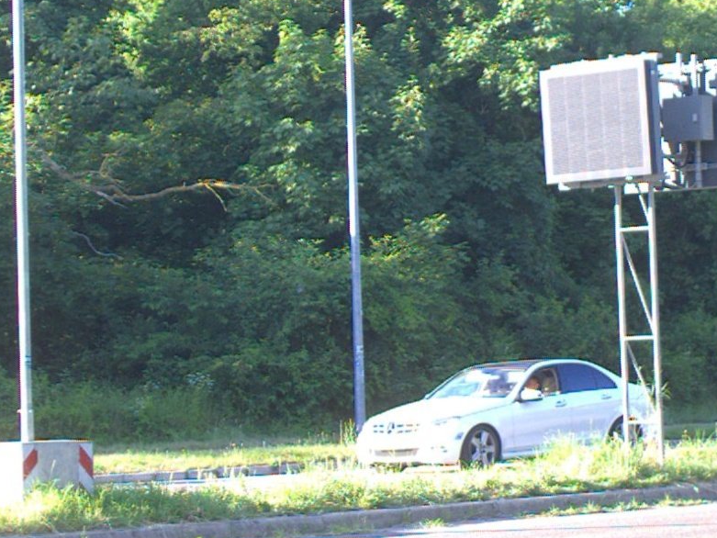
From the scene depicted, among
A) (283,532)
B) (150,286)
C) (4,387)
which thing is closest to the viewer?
(283,532)

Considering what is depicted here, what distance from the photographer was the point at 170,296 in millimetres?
56743

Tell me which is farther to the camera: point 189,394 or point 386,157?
point 386,157

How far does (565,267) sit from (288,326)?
316 inches

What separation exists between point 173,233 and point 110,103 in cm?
786

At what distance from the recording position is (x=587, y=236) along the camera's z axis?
63.7 meters

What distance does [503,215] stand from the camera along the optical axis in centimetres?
5882

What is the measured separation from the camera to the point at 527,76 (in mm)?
59772

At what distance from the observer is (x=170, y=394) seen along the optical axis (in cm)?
5220

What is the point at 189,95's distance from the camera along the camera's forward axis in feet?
206

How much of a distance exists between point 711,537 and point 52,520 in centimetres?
483

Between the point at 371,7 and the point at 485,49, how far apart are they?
280 centimetres

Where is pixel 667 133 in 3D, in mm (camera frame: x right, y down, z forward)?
(2763, -1200, 28215)

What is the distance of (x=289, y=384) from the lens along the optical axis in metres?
53.5

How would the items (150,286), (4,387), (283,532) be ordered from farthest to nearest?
(150,286) > (4,387) > (283,532)

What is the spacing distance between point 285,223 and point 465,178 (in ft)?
13.2

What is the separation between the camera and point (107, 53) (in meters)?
58.2

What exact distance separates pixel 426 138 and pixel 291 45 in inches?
139

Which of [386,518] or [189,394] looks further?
[189,394]

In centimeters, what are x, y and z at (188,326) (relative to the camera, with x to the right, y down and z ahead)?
(-302, 101, 5602)

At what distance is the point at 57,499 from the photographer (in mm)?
23358

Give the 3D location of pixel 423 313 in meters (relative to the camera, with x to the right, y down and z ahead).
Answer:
(1.14, 0.77, 54.81)

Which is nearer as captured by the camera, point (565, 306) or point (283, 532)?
point (283, 532)
